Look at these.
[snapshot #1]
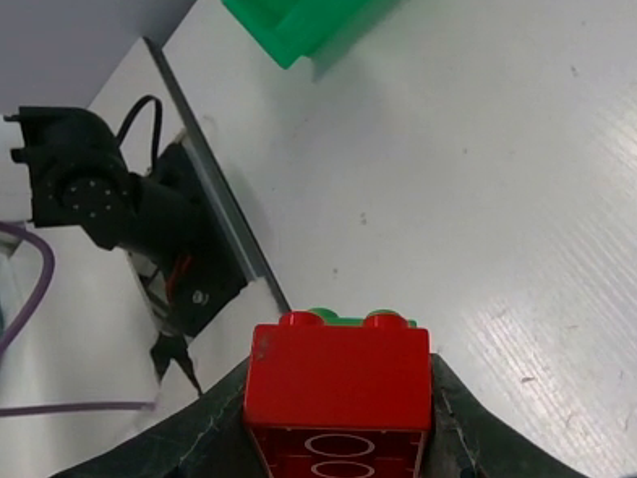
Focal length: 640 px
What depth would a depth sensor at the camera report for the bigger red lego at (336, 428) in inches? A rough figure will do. ~4 inches
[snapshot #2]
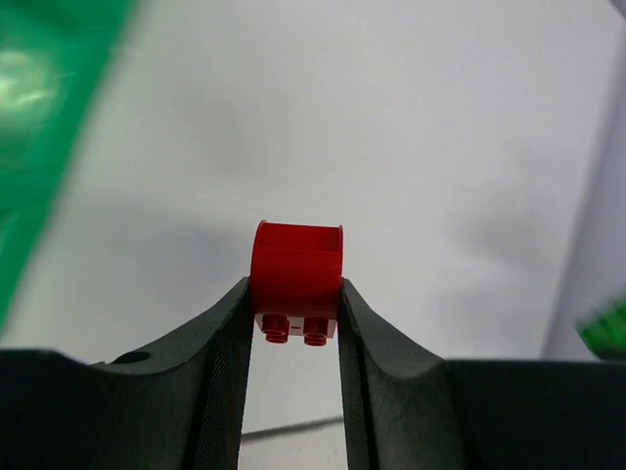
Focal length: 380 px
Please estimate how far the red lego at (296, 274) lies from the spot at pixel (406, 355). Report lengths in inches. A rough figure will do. ~2 inches
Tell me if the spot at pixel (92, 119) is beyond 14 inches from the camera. no
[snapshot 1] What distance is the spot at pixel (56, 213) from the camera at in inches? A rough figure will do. ~18 inches
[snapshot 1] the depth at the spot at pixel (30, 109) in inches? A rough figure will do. ~19 inches
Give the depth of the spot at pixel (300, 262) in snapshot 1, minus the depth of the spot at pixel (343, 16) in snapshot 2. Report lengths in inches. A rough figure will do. 3 inches
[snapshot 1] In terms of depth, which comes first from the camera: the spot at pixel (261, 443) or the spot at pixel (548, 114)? the spot at pixel (261, 443)
